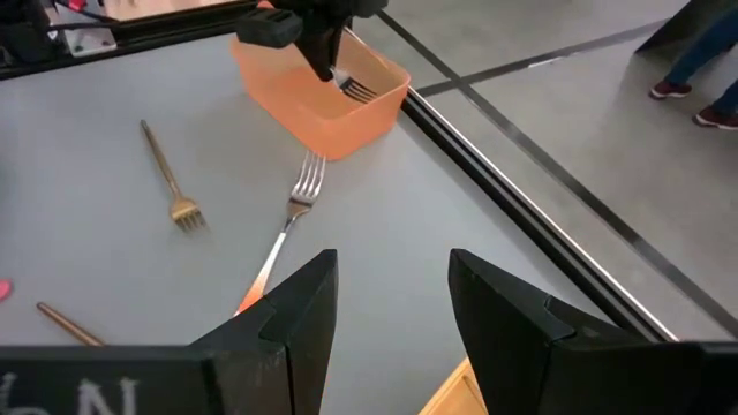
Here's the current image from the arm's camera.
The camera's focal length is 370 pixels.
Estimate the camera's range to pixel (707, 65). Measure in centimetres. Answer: Close to 229.0cm.
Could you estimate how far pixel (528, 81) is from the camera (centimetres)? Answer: Roughly 204.1cm from the viewpoint.
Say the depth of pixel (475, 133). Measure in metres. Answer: Roughly 1.749m from the viewpoint.
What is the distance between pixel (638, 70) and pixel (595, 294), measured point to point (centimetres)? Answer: About 249.6cm, straight-line.
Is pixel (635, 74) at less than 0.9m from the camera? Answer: No.
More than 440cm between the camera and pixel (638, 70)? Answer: No.
